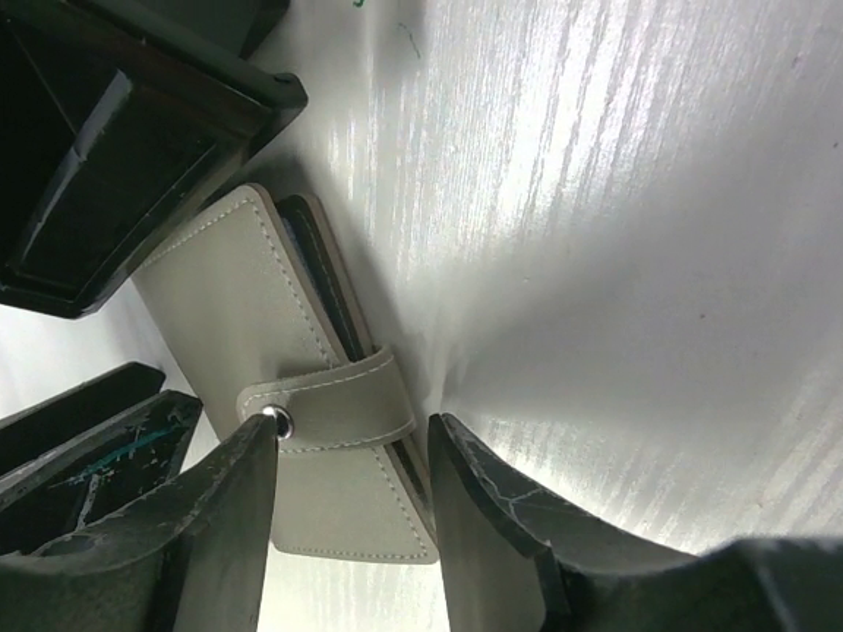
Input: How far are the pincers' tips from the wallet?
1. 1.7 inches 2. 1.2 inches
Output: 1
